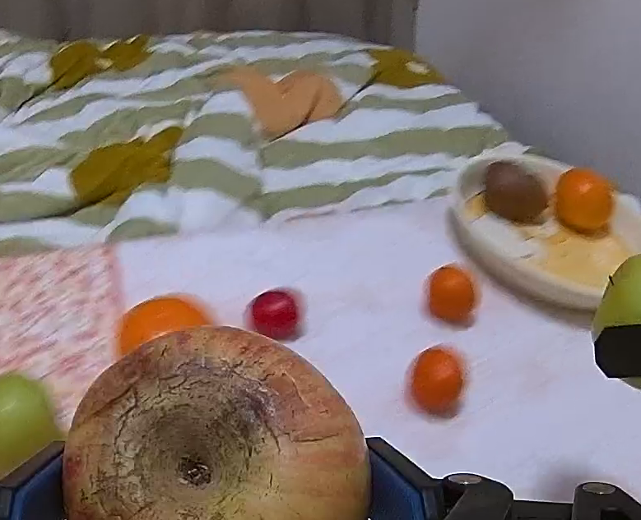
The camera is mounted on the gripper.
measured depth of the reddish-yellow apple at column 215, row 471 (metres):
0.109
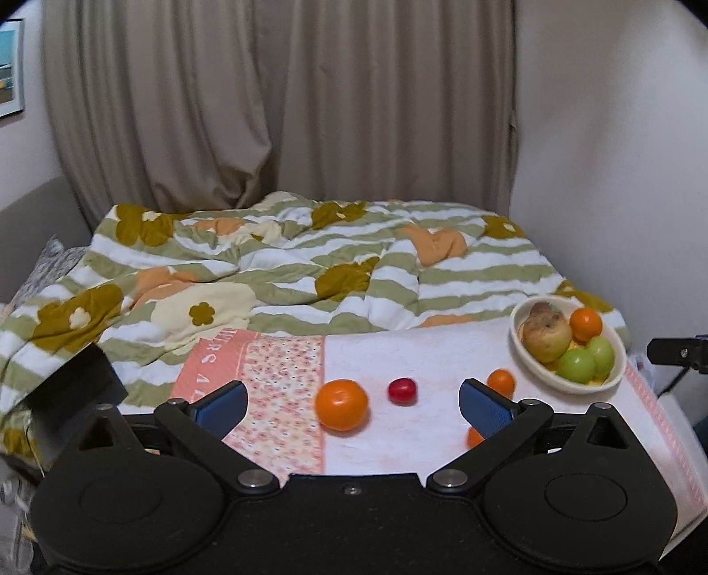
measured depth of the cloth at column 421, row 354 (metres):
0.433
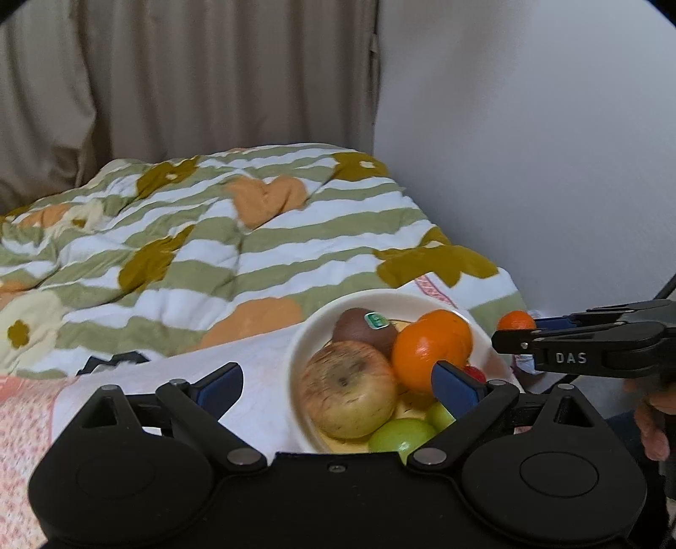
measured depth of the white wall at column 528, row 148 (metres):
0.579
